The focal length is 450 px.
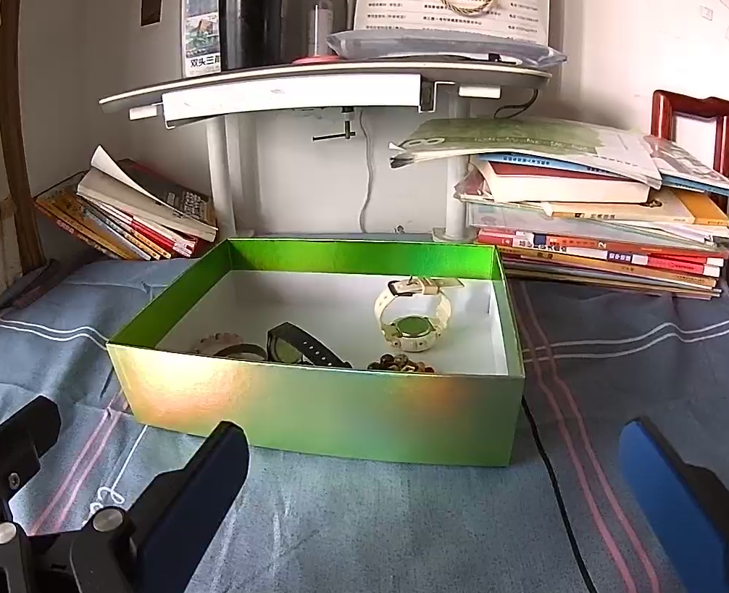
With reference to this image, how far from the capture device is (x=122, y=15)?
0.58 metres

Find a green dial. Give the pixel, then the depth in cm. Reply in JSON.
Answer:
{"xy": [411, 319], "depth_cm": 39.6}

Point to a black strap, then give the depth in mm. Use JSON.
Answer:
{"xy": [302, 346], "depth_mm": 335}

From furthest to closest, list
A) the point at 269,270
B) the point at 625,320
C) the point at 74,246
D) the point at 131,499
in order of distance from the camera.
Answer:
the point at 74,246, the point at 269,270, the point at 625,320, the point at 131,499

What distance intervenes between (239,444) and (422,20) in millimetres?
518

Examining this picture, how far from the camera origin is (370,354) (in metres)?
0.38

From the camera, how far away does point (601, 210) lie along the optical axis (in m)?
0.40

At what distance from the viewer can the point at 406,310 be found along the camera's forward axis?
40.8 centimetres

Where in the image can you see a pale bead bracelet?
[217, 341]

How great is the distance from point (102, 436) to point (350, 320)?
0.829 feet

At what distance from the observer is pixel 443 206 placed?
2.216 feet

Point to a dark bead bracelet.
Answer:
(401, 362)

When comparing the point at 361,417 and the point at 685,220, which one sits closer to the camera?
the point at 361,417

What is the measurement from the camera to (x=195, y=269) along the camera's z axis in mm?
392

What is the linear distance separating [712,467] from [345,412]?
0.827 feet

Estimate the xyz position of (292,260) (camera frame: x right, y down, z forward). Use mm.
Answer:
(-73, -36, 444)

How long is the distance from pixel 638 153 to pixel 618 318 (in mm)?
175

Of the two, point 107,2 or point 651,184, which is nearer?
point 651,184

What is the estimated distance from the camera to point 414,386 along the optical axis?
0.24 m

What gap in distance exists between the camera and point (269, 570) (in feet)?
0.67

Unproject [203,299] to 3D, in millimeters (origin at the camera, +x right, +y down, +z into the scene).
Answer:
(-155, 3, 409)
